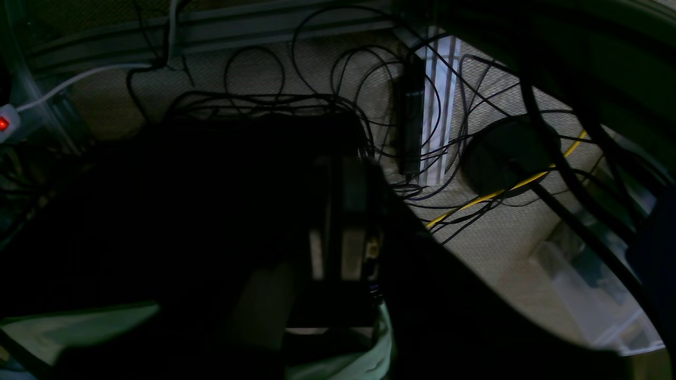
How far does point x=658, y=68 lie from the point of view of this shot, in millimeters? Around 127 mm
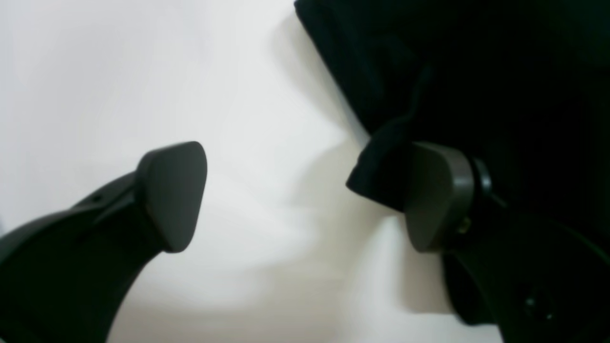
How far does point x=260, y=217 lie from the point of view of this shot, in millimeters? Around 155 mm
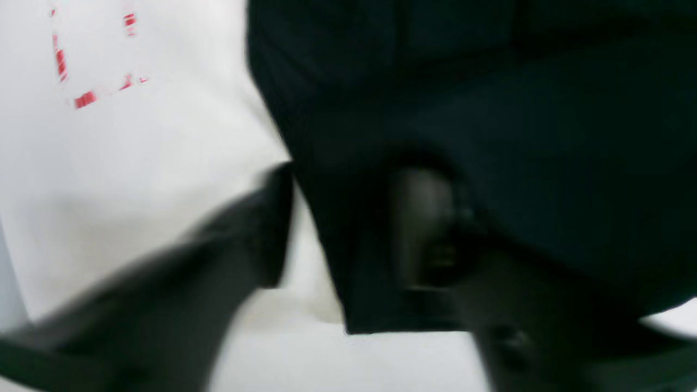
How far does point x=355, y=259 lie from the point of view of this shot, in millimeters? Around 154 mm
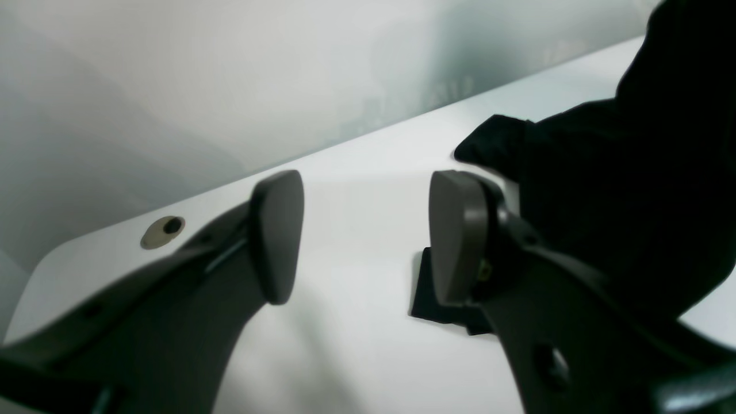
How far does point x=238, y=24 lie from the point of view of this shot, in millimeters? Around 487 mm
